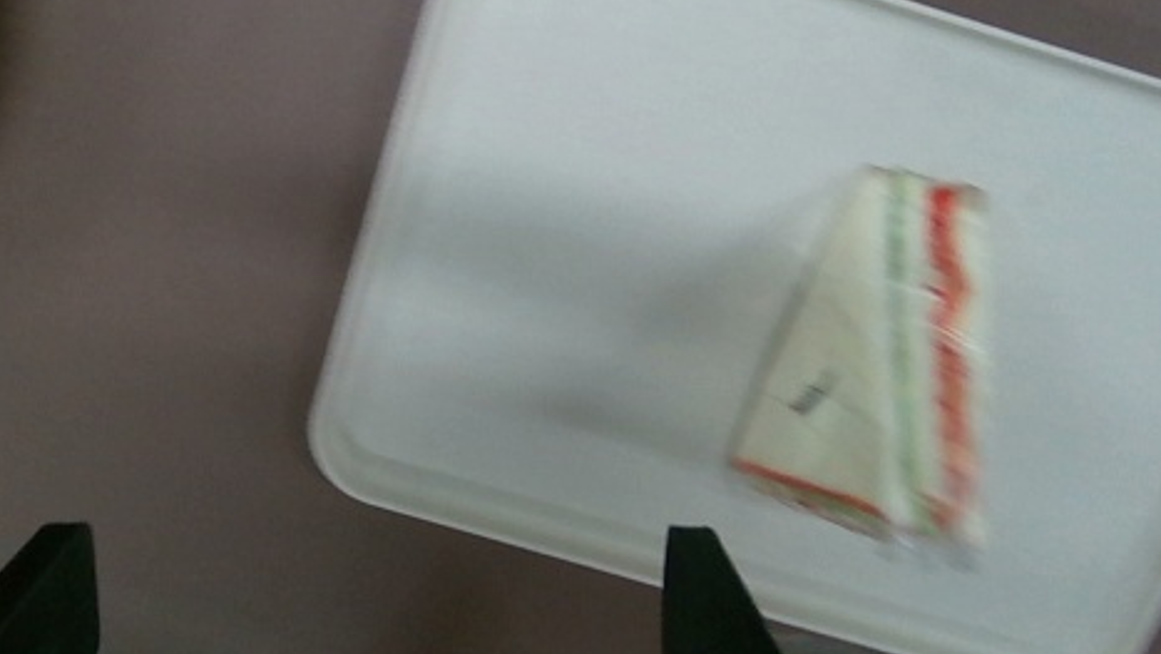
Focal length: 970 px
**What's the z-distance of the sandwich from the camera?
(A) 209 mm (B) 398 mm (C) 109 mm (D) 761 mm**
(B)

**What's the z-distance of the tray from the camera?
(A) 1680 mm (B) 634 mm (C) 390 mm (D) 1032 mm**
(C)

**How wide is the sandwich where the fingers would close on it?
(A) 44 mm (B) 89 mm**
(B)

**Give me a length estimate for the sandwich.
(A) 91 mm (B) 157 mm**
(B)

